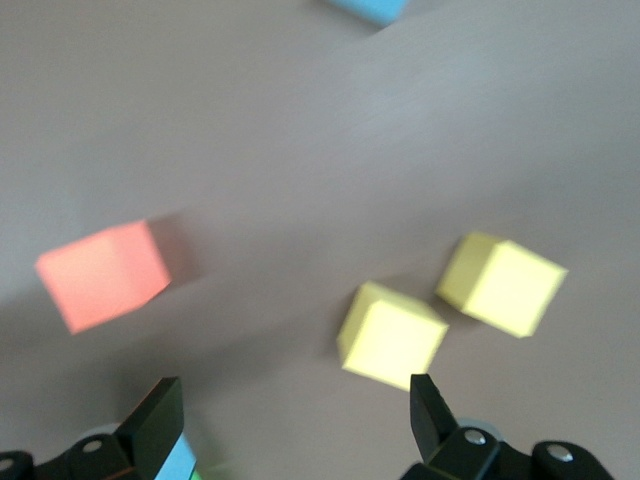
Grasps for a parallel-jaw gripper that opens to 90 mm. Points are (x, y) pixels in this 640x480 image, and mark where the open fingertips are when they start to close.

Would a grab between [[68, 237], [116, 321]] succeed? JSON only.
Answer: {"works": true}

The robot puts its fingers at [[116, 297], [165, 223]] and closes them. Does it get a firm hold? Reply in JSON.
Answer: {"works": false, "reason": "finger_hits_object"}

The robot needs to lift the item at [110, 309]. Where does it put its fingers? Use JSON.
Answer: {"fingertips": [[105, 221], [120, 320]]}

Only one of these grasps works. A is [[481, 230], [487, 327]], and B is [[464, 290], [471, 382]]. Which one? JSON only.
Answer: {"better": "A", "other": "finger_hits_object"}

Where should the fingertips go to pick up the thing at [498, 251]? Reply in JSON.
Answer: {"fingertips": [[494, 229], [497, 328]]}

